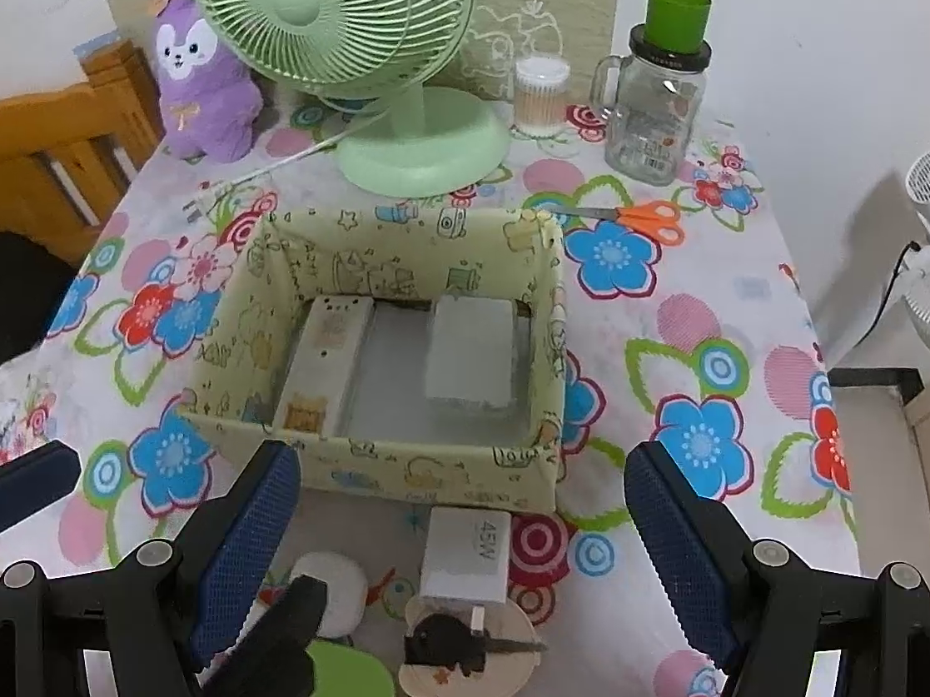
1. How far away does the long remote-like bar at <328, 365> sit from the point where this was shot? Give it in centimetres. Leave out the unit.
33.4
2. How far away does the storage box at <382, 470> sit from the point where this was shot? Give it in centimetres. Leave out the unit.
24.4
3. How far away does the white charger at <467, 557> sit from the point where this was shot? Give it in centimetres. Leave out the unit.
25.9
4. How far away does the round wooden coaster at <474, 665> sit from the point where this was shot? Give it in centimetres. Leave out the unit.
24.0
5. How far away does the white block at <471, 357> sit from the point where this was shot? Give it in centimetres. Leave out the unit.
32.5
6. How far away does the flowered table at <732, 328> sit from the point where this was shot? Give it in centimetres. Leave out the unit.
37.0
